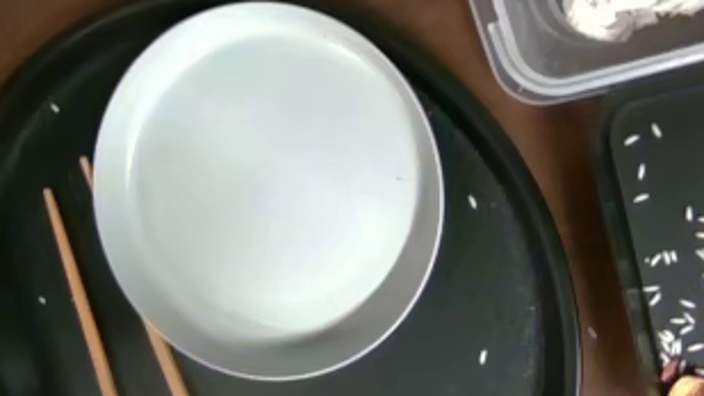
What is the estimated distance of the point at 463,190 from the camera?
13.86 inches

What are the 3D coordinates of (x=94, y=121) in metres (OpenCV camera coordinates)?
(-0.144, -0.043, 0.405)

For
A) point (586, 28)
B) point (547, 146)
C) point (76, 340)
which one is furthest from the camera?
point (76, 340)

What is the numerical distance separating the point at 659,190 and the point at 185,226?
23.4cm

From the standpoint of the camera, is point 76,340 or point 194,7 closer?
point 194,7

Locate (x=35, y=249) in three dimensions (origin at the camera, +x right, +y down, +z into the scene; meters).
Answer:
(-0.185, 0.030, 0.424)

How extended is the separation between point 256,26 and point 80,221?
154 millimetres

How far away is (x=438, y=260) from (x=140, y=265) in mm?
157

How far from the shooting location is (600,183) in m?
0.335

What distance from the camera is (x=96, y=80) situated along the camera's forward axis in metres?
0.402

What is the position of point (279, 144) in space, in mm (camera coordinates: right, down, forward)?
(-38, -27, 375)

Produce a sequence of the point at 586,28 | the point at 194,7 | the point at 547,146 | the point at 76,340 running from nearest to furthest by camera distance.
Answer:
the point at 586,28 → the point at 547,146 → the point at 194,7 → the point at 76,340

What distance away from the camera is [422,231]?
0.358 m

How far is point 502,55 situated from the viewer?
1.119 ft

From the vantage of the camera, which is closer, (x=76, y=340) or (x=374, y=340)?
(x=374, y=340)

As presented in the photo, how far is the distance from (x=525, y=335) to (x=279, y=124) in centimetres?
15.7

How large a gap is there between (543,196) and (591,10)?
0.083 metres

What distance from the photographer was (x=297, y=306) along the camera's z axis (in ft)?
1.253

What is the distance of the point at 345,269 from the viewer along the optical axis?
0.373 metres

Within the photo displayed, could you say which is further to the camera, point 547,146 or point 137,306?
point 137,306

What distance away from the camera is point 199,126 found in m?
0.385

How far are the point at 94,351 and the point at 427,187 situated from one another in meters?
0.214

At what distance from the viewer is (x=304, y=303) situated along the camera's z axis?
38.0 centimetres
